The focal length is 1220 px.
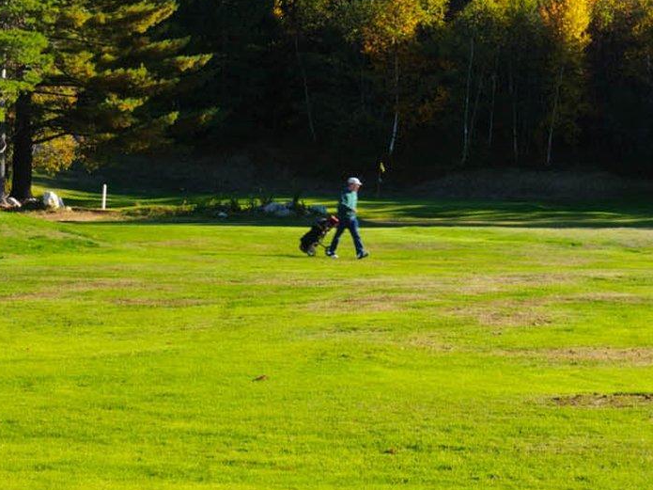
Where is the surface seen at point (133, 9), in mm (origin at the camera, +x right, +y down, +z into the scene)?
(-8570, -10447, 53836)

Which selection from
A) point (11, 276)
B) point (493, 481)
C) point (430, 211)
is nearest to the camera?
point (493, 481)

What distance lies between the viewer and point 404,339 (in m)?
16.6

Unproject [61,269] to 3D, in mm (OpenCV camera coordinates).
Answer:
(-5564, 511, 25625)

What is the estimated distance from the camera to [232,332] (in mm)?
17274

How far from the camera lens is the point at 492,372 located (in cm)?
1439

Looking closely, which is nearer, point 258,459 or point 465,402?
point 258,459

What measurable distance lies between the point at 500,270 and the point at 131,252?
9.55m

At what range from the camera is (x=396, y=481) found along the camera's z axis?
976 centimetres

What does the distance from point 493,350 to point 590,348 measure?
1271 mm

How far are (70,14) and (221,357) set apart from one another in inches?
1471

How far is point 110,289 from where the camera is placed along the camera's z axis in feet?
72.3

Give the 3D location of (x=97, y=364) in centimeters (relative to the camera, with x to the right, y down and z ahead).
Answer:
(-275, 143, 1468)

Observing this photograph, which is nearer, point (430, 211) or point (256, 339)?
point (256, 339)

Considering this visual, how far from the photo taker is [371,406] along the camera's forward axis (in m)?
12.4

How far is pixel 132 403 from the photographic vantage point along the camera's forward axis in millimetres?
12557

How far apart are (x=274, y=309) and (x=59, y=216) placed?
31.1 meters

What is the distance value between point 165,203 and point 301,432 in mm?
51434

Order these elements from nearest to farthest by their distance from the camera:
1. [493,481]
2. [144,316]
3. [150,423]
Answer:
1. [493,481]
2. [150,423]
3. [144,316]

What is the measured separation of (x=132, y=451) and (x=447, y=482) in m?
2.78

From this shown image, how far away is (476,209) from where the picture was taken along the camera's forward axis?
211 ft

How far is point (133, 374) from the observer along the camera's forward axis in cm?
1399

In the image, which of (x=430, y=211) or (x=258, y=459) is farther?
(x=430, y=211)
